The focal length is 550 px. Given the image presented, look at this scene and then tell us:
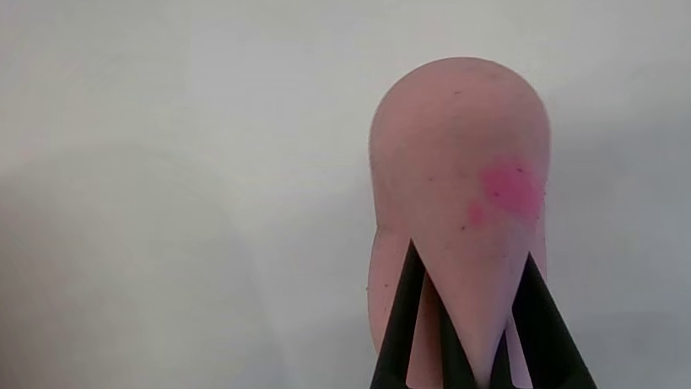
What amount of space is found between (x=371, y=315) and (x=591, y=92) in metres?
0.108

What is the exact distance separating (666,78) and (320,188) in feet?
0.410

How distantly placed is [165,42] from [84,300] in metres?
0.098

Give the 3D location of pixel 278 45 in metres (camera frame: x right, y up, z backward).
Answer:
(-0.022, 0.051, -0.196)

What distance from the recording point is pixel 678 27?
17.7 centimetres

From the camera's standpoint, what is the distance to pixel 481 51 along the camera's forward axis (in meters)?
0.186

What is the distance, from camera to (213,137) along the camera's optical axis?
0.657 ft

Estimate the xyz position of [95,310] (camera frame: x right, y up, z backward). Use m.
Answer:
(-0.091, -0.044, -0.209)

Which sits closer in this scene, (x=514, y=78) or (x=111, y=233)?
(x=514, y=78)

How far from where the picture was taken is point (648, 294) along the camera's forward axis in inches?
7.13

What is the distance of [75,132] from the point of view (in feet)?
0.680

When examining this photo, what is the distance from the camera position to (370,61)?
0.629ft

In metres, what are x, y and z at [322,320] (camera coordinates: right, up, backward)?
(-0.008, -0.046, -0.198)

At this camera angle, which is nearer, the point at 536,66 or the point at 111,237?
the point at 536,66

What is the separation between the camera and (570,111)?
0.183 m

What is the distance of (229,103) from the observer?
0.653 feet

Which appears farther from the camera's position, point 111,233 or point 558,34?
point 111,233

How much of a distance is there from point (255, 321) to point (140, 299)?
0.141 feet

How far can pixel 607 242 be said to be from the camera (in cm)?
18.3

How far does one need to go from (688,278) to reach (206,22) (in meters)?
0.192

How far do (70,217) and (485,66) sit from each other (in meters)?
0.157
